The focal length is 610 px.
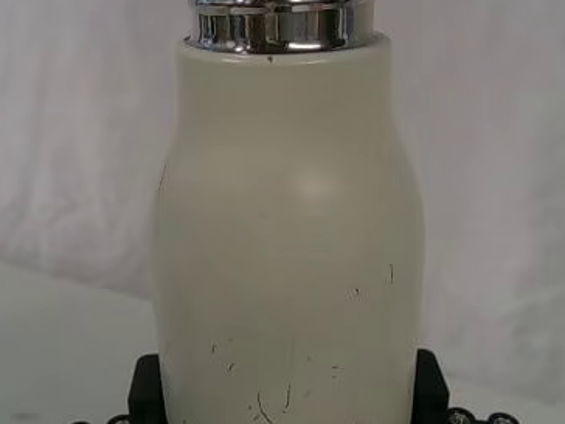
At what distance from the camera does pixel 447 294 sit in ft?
1.737

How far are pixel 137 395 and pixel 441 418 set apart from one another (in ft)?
0.255

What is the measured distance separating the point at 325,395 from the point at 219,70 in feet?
0.247

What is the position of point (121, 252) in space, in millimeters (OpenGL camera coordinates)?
(-157, -39, -598)

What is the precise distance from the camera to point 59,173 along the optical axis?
0.587 m

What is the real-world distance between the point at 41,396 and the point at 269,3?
0.364m

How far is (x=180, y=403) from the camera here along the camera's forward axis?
0.149 meters

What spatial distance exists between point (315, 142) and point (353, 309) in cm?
3.7

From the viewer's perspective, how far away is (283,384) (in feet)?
0.451

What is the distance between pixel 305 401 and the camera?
14.0 centimetres

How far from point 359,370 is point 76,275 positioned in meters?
0.528

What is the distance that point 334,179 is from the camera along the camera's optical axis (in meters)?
0.125

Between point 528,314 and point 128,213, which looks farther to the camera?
point 128,213

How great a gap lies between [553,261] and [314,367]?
421 millimetres

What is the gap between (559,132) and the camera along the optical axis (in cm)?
46.8

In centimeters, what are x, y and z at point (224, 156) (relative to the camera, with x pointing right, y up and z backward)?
(-1.2, 1.2, -12.5)

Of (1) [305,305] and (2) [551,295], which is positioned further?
(2) [551,295]

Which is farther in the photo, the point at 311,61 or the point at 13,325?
the point at 13,325

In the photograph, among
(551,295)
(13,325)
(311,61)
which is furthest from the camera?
(551,295)

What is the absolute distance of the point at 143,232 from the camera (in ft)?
1.916

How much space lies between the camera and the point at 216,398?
5.63 inches

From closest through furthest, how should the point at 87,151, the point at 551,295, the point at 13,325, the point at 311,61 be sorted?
the point at 311,61
the point at 13,325
the point at 551,295
the point at 87,151

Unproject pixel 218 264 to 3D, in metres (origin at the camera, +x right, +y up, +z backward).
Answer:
(-0.014, -0.011, -0.129)
